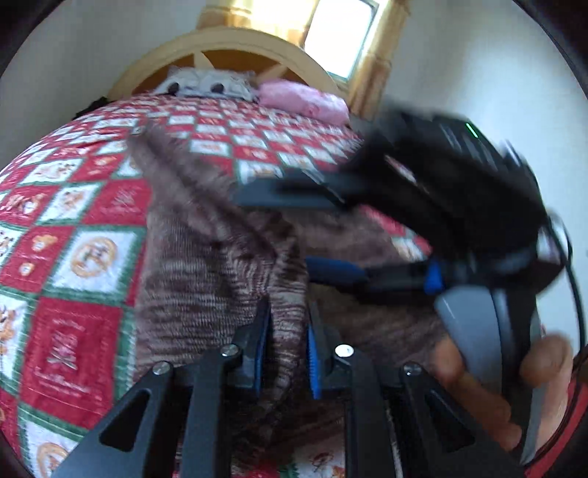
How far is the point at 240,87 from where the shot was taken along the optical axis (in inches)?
40.98

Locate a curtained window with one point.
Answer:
(339, 35)

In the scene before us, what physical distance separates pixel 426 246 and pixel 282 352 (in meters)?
0.34

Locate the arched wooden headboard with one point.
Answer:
(235, 48)

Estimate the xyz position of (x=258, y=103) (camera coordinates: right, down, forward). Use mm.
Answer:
(-168, -849, 1088)

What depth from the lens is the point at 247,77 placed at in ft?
3.84

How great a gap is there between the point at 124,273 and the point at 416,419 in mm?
202

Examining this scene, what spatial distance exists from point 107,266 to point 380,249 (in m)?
0.28

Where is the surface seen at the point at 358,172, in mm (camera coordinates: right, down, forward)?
(27, -30, 79)

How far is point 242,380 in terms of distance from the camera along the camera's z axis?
0.07 meters

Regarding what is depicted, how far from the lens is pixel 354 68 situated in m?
1.32

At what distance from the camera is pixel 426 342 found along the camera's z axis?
0.17 m

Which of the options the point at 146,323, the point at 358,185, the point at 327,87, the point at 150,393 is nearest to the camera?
the point at 150,393

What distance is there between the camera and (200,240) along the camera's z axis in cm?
15.6

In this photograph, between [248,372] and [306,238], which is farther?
[306,238]

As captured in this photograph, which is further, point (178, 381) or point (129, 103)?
point (129, 103)

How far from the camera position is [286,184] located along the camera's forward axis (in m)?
0.09

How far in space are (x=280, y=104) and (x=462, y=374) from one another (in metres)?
1.34

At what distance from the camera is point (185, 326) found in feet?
0.39
